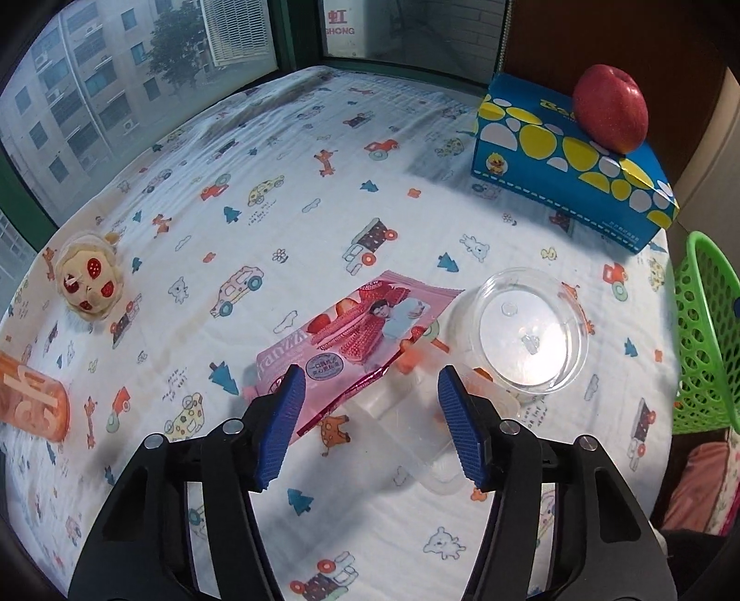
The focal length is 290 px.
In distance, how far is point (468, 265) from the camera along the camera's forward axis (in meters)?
0.216

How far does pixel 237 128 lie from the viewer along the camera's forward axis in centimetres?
35.6

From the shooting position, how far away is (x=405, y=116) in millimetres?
337

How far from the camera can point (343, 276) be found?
0.215 m

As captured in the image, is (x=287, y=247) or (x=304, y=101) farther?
(x=304, y=101)

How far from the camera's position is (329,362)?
14.9 cm

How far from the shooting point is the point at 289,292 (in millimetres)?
210

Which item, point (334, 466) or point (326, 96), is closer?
point (334, 466)

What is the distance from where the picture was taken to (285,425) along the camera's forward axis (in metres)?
0.086

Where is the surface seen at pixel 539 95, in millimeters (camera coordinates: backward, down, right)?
(-219, -231, 189)

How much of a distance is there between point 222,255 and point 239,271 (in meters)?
0.031

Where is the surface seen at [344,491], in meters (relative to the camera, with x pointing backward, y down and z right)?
(-0.143, 0.116, -0.017)

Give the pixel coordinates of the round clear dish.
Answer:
[532, 328]

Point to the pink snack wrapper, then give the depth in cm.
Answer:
(361,324), 16.7 cm

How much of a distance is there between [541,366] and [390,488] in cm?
13.1

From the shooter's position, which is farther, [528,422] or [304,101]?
[304,101]

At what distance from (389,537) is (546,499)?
10.6cm

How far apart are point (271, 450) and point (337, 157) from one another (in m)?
0.298

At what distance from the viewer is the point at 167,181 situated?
0.303 meters
